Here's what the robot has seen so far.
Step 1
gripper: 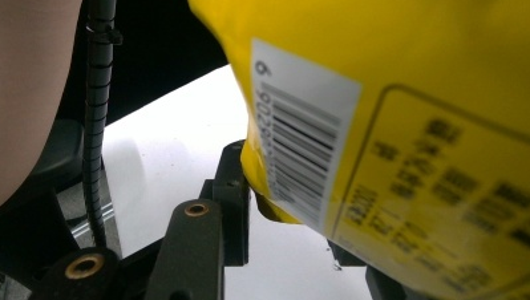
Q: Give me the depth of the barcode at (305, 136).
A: around 55 mm
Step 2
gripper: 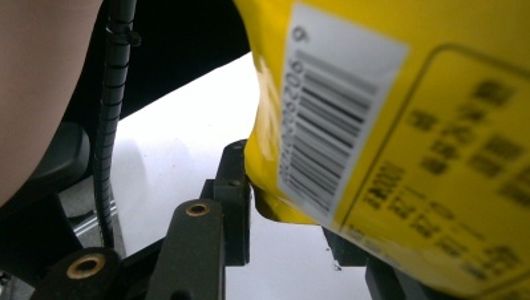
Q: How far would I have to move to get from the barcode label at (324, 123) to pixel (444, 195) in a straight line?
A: around 24 mm
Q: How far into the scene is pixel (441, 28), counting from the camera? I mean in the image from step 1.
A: around 35 mm
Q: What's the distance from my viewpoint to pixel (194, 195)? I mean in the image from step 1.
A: around 258 mm
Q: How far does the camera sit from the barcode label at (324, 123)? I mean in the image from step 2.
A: around 52 mm
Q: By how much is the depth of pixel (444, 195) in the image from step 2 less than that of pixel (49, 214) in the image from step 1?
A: 239 mm
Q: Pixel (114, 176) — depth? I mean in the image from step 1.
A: around 301 mm
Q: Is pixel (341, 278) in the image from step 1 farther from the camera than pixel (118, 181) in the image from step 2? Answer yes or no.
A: no
